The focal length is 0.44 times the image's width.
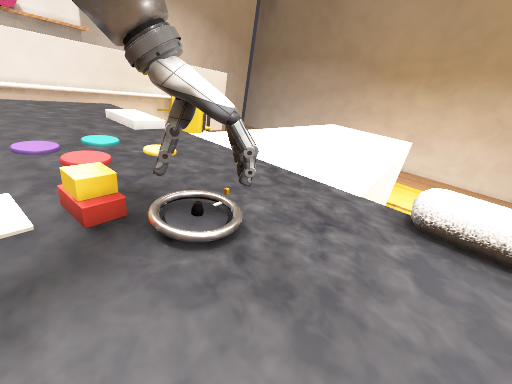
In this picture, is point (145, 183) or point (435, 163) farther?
point (435, 163)

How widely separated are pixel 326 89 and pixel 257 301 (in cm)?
532.7

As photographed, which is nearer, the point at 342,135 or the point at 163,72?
the point at 163,72

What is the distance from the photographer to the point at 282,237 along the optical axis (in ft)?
1.310

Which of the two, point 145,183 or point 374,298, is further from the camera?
point 145,183

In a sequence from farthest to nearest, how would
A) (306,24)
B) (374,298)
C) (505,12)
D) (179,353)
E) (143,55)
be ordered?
(306,24), (505,12), (374,298), (143,55), (179,353)

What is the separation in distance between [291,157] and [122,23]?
710 mm

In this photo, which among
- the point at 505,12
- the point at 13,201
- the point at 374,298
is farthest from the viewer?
the point at 505,12

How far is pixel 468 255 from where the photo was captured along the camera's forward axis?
44.7cm

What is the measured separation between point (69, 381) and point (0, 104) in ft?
3.925

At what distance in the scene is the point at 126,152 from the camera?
64.9 cm

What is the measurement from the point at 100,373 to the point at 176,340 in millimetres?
59

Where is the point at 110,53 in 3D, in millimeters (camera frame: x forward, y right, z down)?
(1953, -1199, -1142)

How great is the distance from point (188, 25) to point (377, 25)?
127.20 inches

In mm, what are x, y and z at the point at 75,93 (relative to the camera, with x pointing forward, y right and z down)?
(1866, -1421, -776)

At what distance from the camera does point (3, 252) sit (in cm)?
27.7

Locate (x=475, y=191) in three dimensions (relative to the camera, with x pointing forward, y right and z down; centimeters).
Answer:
(389.7, 361.1, -0.8)

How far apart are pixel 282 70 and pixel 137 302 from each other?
19.299ft

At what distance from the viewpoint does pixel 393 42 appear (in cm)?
405.6

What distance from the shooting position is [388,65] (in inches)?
164.34

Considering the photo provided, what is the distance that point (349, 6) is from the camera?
4302 millimetres

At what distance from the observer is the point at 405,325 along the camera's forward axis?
0.907 feet

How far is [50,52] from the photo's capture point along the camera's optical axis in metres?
1.669
